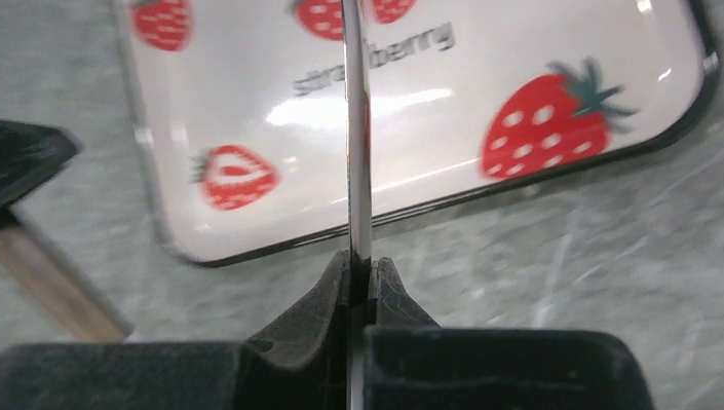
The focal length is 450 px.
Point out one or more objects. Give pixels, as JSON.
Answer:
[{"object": "thin clear strip", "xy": [356, 152]}]

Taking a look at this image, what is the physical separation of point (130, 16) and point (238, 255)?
210mm

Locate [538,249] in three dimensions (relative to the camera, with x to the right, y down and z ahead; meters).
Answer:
(0.103, 0.026, 0.253)

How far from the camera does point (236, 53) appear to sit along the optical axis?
0.325m

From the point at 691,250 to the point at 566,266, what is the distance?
64 mm

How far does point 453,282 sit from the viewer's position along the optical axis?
0.884ft

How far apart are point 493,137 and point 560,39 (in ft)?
0.218

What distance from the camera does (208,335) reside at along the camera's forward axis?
1.082 ft

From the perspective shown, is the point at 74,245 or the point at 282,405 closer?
the point at 282,405

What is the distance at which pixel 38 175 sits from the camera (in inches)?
7.33

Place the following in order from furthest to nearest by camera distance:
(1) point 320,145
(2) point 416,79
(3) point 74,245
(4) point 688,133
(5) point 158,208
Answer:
1. (3) point 74,245
2. (5) point 158,208
3. (1) point 320,145
4. (2) point 416,79
5. (4) point 688,133

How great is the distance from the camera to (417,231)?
0.913 ft

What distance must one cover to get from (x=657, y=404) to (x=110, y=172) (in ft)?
1.338

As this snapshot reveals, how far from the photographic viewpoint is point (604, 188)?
0.794ft

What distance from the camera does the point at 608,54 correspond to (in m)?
0.241

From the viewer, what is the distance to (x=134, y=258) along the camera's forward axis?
355mm

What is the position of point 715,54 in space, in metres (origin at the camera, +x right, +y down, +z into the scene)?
(0.181, -0.077, 0.218)

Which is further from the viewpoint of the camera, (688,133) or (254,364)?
(688,133)
